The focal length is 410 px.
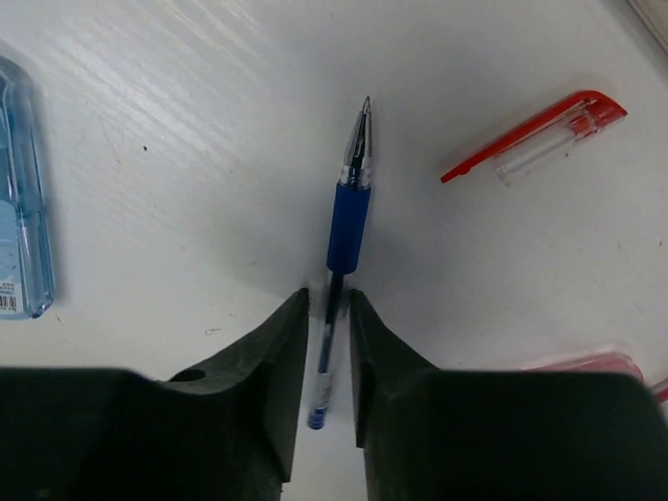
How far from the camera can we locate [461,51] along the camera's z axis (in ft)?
0.35

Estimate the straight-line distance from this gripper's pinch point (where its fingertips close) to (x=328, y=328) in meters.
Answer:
0.01

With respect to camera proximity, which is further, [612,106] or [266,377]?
[612,106]

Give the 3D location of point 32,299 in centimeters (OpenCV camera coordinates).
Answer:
(-10.4, 1.7, 13.6)

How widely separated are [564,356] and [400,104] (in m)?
0.12

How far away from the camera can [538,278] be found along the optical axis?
0.472 ft

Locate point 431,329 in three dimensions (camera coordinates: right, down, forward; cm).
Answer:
(3.4, 3.1, 15.6)

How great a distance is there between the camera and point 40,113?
115 mm

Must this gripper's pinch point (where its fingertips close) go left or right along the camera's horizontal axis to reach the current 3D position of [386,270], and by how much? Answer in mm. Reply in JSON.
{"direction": "right", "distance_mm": 21}

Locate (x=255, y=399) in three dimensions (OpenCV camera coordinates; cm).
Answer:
(-1.7, 2.9, 7.8)

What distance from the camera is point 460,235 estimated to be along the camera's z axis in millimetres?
135

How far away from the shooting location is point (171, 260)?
0.14 meters

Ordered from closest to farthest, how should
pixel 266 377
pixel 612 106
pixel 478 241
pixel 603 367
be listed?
pixel 266 377 < pixel 612 106 < pixel 478 241 < pixel 603 367

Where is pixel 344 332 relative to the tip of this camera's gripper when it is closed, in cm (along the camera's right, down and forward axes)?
(0.7, 1.3, 0.7)

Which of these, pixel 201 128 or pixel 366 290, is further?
pixel 366 290

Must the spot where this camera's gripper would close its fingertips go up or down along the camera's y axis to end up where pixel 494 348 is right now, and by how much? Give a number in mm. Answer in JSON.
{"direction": "down", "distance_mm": 21}

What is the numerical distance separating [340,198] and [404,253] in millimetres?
31

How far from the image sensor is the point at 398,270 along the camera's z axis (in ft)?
0.47

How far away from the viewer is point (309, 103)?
0.11 m

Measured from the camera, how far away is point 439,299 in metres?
0.15

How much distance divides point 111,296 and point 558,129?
0.520 ft

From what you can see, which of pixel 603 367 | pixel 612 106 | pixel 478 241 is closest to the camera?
pixel 612 106

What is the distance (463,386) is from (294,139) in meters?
0.10

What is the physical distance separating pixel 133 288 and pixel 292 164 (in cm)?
7.6

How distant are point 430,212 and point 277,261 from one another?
0.05m

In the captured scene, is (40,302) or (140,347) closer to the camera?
(40,302)

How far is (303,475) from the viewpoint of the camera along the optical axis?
0.676ft
